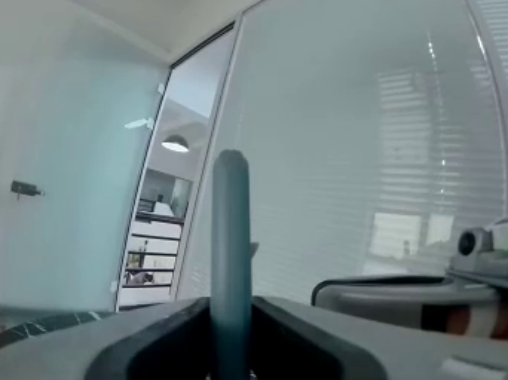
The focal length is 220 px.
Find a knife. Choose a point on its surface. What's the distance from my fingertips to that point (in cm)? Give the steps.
Where the fingertips would meet: at (246, 294), depth ≈ 11.0 cm
Knife: at (228, 256), depth ≈ 9.6 cm
Forward = object depth - fingertip depth = 9.6 - 11.0 = -1.4 cm
Right of the fingertips ≈ -0.9 cm
Down from the fingertips ≈ -2.5 cm
Total distance = √(forward² + right² + down²) = √((-1.4)² + (-0.9)² + (-2.5)²) = 3.0 cm
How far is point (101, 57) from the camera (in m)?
1.571
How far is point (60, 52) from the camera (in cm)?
133.5
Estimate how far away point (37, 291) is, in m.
1.301
